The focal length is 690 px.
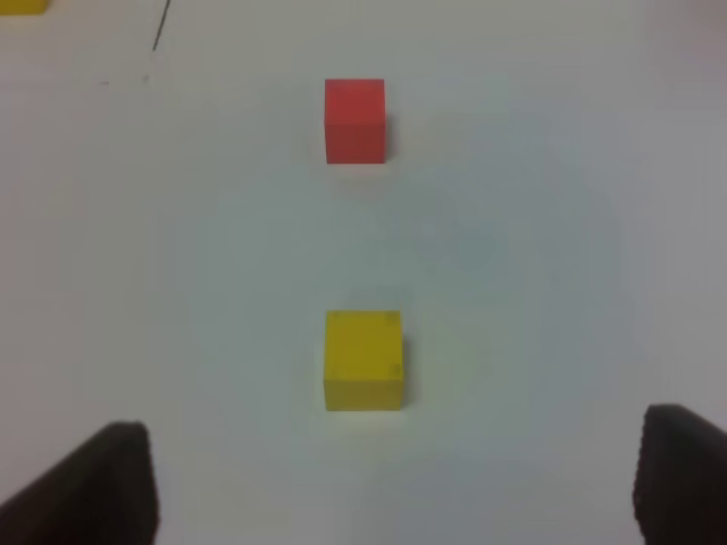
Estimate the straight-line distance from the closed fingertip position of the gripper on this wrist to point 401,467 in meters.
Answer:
0.243

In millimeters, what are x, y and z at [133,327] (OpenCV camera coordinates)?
(-133, 31, 398)

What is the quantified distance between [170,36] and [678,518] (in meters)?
0.539

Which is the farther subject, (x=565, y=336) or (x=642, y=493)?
(x=565, y=336)

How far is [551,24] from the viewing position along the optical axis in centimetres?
57.1

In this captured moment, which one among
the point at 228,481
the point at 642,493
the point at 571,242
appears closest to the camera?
the point at 642,493

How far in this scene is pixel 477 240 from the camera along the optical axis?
1.440 feet

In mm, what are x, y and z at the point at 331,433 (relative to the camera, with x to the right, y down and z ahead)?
(-18, 84, 363)

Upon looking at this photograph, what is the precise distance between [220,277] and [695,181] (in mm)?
321

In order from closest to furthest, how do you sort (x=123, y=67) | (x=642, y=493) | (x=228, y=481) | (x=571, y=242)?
(x=642, y=493) < (x=228, y=481) < (x=571, y=242) < (x=123, y=67)

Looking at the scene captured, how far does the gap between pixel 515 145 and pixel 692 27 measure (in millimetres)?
213

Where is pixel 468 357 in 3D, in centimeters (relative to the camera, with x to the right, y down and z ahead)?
(5.8, 4.7, 39.0)

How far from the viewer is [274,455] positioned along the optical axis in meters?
0.355

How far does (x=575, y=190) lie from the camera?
465mm

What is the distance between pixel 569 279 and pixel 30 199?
346 millimetres

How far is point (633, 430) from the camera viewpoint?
1.204 ft

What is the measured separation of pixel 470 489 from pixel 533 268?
0.479ft

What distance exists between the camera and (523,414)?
370 mm

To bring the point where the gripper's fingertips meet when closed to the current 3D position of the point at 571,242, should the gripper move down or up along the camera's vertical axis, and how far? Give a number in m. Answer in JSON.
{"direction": "up", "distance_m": 0.050}

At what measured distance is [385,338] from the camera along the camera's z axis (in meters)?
0.352

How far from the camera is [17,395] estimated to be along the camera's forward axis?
14.65 inches

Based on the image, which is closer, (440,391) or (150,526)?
(150,526)

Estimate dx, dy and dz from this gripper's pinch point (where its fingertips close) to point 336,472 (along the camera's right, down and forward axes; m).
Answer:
(-0.017, 0.071, 0.231)

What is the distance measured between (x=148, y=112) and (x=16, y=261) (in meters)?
0.144

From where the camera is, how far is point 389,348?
350 millimetres

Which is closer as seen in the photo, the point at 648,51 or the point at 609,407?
the point at 609,407

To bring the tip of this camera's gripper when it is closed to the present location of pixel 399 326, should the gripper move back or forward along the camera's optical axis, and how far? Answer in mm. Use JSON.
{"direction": "forward", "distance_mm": 236}
